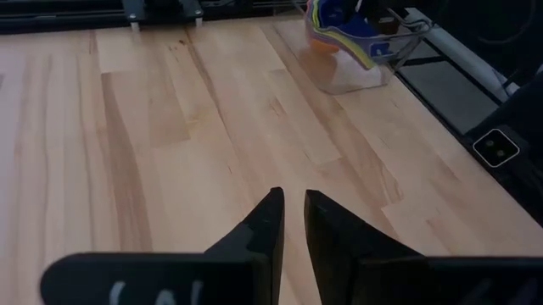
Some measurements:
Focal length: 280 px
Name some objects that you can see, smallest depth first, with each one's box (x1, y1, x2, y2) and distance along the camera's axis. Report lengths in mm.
- clear plastic container: [273, 2, 431, 95]; 478 mm
- orange object: [309, 38, 339, 54]; 504 mm

